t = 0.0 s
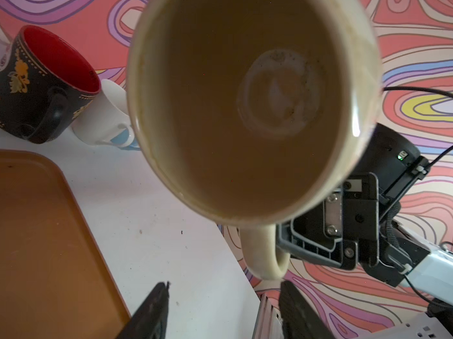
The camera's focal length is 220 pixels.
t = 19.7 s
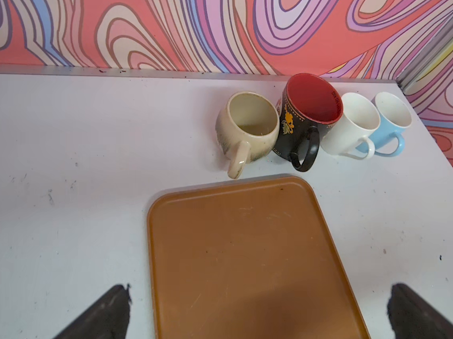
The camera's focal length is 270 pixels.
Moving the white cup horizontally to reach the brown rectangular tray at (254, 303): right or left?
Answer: left
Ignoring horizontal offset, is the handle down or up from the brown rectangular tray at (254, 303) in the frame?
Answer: up
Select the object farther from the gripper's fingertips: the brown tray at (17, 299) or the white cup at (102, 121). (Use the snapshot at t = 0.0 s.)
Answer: the white cup
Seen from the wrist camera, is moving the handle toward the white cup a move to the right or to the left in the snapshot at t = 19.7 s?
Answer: right
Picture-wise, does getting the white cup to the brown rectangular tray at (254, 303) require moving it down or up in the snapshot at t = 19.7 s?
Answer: down
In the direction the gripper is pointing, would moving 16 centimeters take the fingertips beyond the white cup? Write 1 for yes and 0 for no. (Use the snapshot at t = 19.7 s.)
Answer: 0
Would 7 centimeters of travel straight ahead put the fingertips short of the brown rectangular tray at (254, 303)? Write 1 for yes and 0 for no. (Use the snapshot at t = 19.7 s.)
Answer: 1
